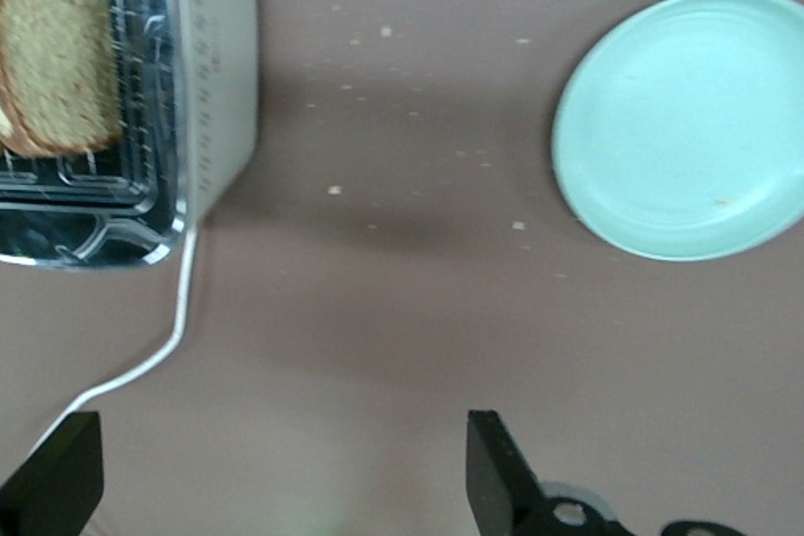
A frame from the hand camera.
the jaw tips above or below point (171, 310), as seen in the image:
Below
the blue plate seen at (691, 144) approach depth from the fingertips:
12 inches
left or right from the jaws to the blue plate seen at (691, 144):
Right
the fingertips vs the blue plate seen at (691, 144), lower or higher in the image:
Lower
